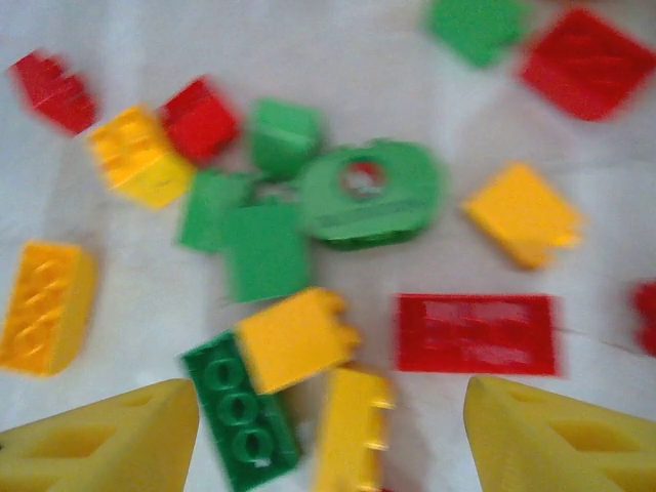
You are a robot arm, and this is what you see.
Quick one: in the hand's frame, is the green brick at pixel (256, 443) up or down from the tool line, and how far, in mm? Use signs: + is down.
78

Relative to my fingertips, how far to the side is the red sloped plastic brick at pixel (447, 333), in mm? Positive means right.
48

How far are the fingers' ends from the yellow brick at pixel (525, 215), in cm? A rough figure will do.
13

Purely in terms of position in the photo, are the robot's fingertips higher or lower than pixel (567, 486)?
higher

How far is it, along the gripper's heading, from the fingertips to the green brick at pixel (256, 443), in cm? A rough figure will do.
5

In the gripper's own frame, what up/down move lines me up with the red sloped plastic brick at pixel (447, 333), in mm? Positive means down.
30

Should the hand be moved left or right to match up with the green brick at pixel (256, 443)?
left

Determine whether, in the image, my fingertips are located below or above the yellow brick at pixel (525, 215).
below

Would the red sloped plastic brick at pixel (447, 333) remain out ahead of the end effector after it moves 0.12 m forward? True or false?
false

